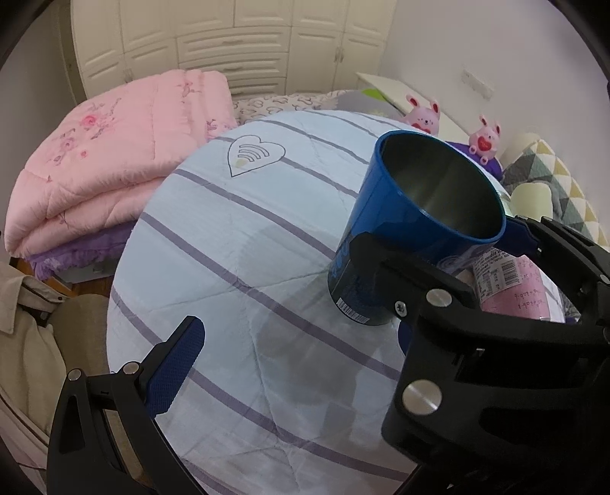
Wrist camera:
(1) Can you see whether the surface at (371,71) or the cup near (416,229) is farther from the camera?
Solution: surface at (371,71)
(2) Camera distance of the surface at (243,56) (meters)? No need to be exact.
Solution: 1.20
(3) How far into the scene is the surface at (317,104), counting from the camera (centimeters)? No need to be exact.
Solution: 119
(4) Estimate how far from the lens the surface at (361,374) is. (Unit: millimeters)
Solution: 133
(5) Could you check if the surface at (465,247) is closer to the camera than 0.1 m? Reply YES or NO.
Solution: YES
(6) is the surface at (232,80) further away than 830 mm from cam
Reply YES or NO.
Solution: YES
